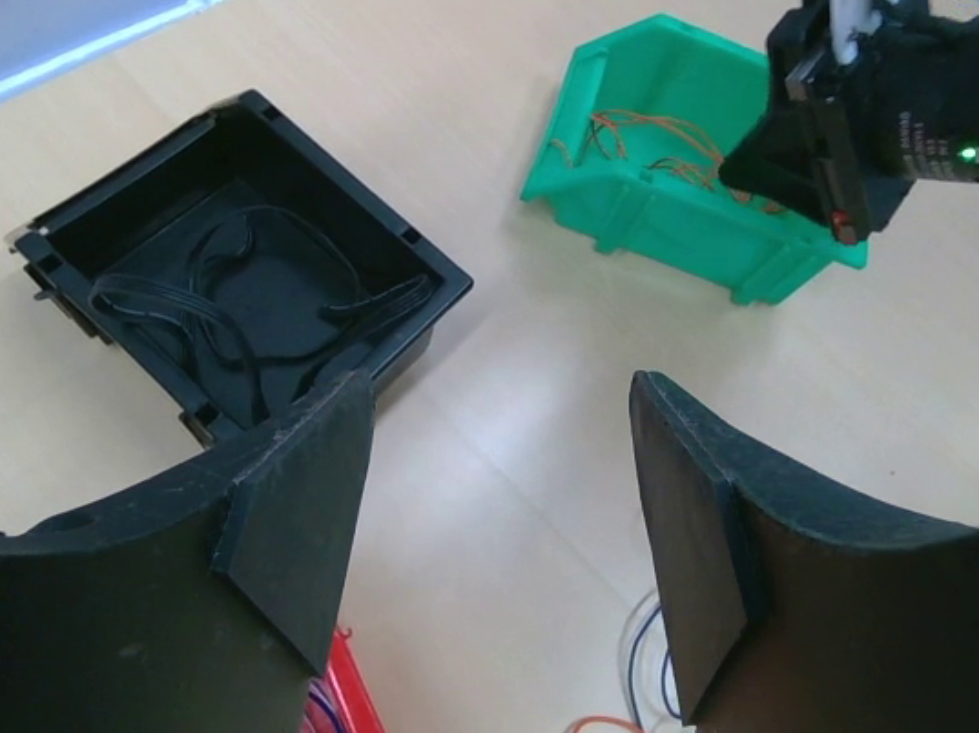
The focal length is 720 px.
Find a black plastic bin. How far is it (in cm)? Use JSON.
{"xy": [228, 258], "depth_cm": 36.8}
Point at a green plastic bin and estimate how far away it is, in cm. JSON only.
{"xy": [662, 66], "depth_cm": 42.6}
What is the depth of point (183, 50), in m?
0.422
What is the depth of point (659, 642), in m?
0.340
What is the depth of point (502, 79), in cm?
46.3
